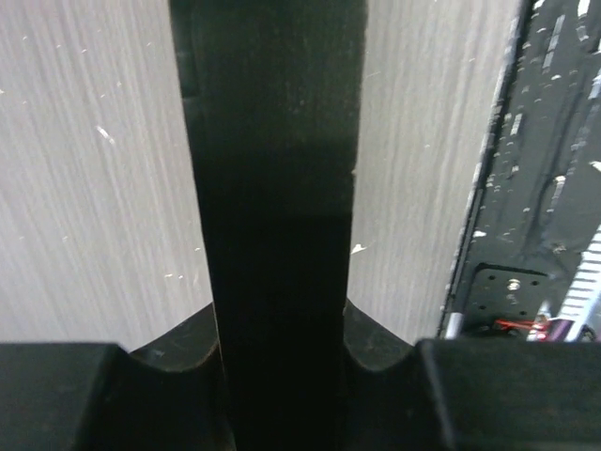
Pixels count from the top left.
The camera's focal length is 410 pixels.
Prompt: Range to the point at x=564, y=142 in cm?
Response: 33.9 centimetres

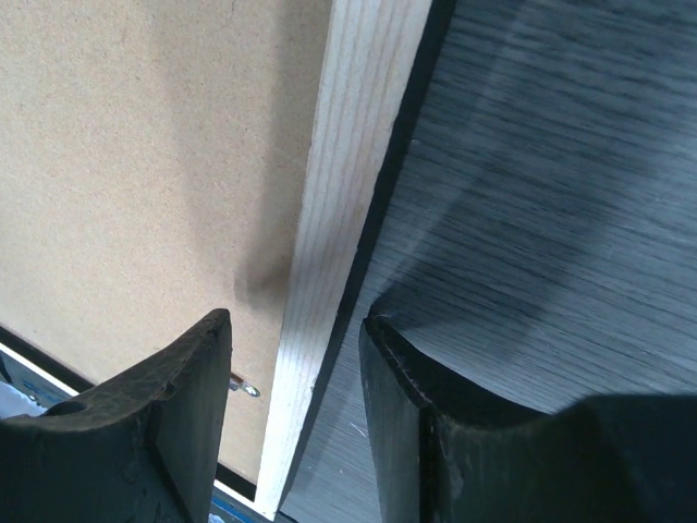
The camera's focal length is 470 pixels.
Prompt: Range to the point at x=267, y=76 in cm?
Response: 9.5 centimetres

